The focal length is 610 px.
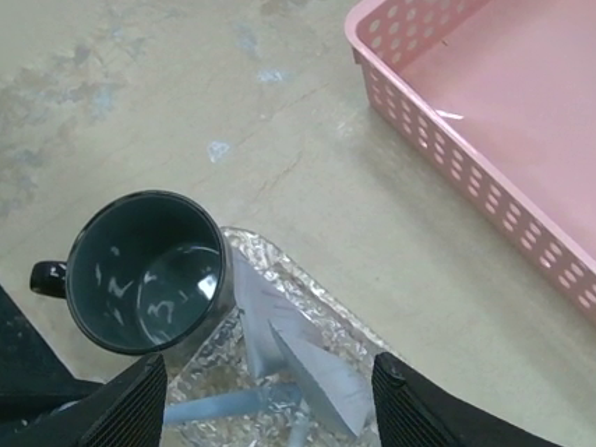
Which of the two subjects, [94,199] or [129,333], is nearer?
[129,333]

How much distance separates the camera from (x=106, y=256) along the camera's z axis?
0.356 metres

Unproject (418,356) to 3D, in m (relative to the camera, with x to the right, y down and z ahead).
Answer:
(0.073, 0.081, 0.374)

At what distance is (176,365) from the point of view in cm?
31.6

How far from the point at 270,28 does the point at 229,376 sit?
281mm

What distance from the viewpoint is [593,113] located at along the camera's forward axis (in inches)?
15.86

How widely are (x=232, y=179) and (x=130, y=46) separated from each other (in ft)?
0.501

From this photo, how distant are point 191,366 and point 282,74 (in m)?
0.238

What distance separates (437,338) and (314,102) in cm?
18.6

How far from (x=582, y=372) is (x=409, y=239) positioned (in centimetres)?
12.6

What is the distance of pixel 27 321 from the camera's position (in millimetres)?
427

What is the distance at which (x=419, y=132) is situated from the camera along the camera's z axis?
0.383 metres

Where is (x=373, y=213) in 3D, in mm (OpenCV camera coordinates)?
(50, -7, 407)

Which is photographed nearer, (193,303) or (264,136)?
(193,303)

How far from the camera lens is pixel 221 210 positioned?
0.426 metres

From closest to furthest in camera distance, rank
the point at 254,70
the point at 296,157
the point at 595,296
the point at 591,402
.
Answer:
the point at 595,296, the point at 591,402, the point at 296,157, the point at 254,70

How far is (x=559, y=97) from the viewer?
0.410 meters

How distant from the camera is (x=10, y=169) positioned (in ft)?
1.529

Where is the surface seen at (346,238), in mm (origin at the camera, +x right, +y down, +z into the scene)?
(32, 10, 405)

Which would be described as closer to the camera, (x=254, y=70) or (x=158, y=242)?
(x=158, y=242)

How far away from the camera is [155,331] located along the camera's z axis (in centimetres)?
39.0

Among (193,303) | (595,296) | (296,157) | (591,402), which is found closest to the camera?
(595,296)

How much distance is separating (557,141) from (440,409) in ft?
1.132
